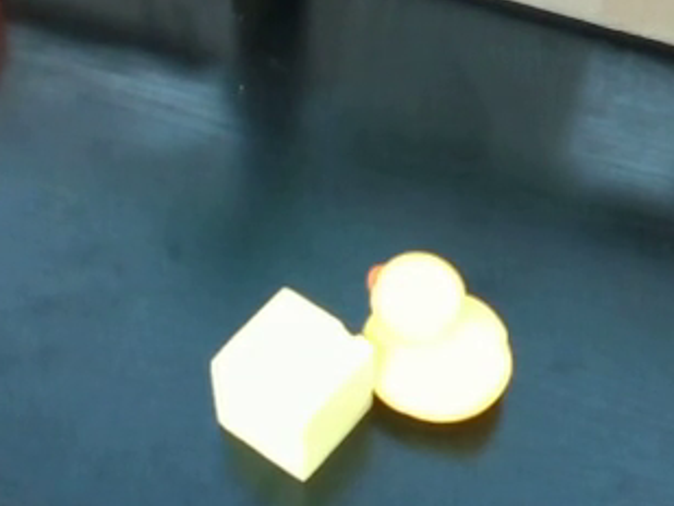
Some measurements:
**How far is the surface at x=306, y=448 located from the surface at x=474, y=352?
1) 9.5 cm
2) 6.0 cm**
2

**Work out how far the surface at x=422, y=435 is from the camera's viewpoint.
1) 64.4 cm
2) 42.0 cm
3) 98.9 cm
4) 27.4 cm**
2

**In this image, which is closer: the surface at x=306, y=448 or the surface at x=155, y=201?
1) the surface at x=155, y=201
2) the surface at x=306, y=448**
2

